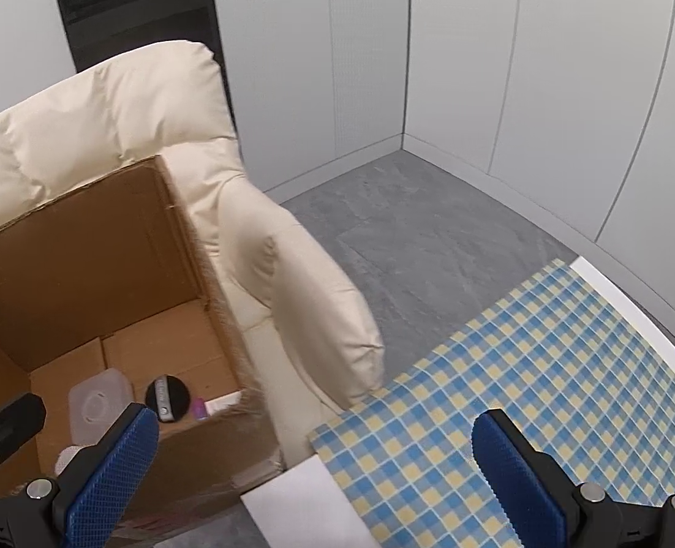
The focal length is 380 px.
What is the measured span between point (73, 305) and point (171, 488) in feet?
0.93

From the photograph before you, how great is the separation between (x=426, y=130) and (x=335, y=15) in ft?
2.03

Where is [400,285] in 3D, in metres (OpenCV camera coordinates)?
(0.178, 0.030, 1.049)

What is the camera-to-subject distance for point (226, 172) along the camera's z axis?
0.50 m

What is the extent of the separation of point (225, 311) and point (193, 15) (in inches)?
34.97

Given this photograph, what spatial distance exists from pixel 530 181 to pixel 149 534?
137.1 cm

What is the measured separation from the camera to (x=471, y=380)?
1.166 feet

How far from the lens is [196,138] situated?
0.49m

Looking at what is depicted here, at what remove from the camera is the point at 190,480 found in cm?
20.5

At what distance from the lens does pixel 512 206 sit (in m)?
1.28

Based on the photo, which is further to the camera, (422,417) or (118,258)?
(118,258)

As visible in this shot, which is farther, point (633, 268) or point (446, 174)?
point (446, 174)

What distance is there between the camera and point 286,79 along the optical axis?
1031 mm

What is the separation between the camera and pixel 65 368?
1.270 ft

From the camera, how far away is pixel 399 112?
1.44 meters

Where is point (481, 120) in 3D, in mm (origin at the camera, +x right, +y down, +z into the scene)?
(516, -550, 1197)

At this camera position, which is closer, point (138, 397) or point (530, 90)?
point (138, 397)
